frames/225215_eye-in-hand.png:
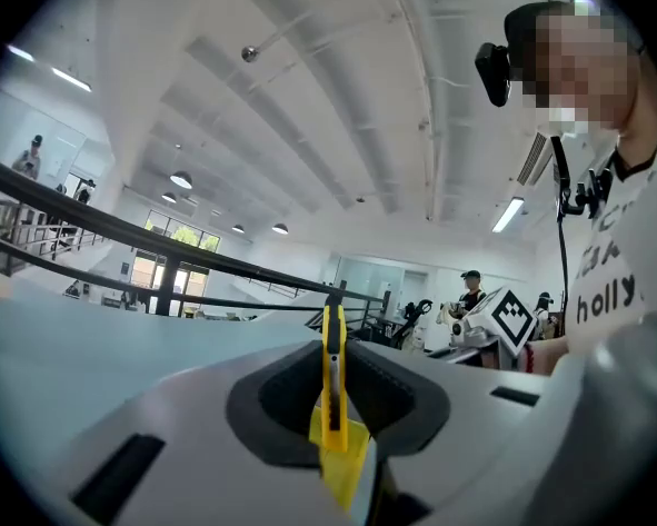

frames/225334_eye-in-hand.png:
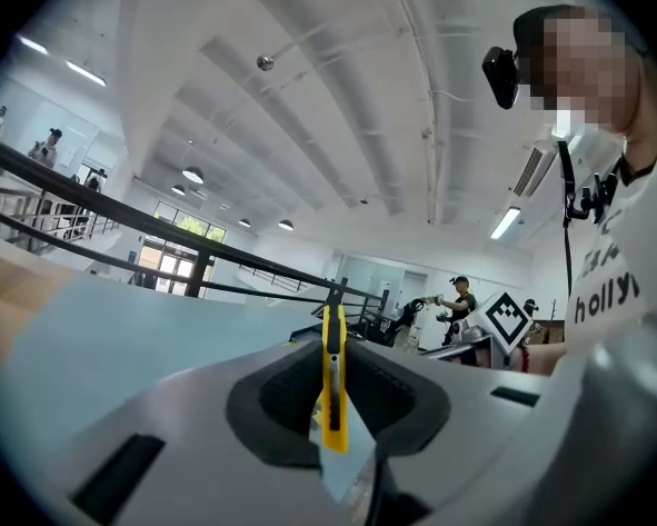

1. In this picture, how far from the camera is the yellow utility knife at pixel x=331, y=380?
0.09 m
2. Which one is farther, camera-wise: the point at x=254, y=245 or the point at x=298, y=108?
the point at x=254, y=245
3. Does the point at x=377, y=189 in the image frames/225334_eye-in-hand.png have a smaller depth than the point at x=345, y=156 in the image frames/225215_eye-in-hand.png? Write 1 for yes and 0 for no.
0
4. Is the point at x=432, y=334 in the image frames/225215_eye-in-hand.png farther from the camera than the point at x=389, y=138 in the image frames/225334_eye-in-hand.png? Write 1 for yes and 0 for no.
1
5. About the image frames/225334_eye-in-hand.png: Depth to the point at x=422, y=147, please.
2.30 m
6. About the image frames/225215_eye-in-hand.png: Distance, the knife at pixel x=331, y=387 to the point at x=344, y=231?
5.12 m
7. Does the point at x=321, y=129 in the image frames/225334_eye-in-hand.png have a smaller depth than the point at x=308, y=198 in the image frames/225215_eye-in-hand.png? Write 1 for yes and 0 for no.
1
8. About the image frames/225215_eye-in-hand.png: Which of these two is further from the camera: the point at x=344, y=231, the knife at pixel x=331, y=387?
the point at x=344, y=231
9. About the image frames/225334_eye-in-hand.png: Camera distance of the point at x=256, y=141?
3.29 m
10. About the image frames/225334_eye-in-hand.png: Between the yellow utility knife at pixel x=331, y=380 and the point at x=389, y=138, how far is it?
3.43 m
